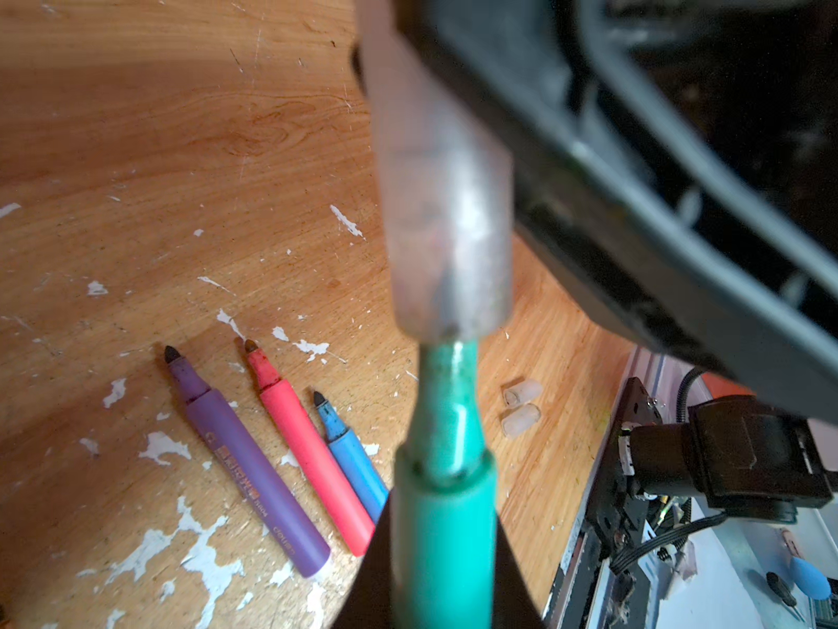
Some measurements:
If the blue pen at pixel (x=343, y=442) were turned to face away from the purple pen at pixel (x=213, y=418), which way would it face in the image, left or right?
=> Right
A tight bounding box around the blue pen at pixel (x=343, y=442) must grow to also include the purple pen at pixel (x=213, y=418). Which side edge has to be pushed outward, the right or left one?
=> Left
